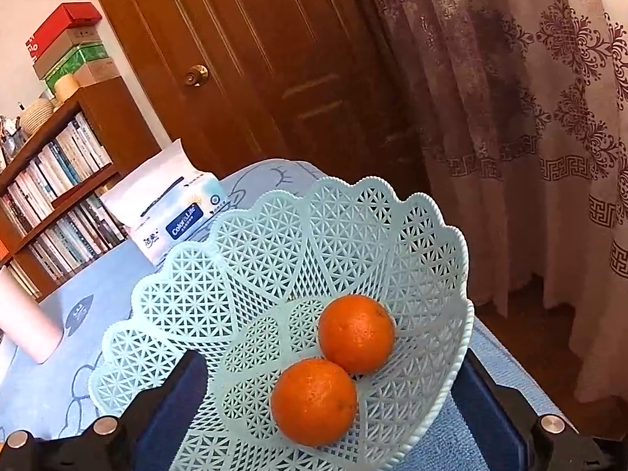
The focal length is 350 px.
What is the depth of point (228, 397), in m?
0.18
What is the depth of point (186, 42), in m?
0.87
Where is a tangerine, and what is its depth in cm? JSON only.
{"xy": [314, 397], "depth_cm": 13.0}
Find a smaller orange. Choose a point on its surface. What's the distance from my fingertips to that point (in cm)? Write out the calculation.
Where the fingertips would meet: pixel (327, 357), depth ≈ 12.9 cm
Smaller orange: pixel (357, 331), depth ≈ 15.3 cm
Ahead = object depth − fingertip depth = 15.3 − 12.9 = 2.4 cm
Right of the fingertips ≈ 1.4 cm
Down from the fingertips ≈ -0.5 cm
Straight-line distance = √(ahead² + right² + down²) = √(2.4² + 1.4² + (-0.5)²) = 2.8 cm
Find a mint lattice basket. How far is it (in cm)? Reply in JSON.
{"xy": [242, 295], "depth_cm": 22.4}
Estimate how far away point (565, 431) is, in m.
0.06
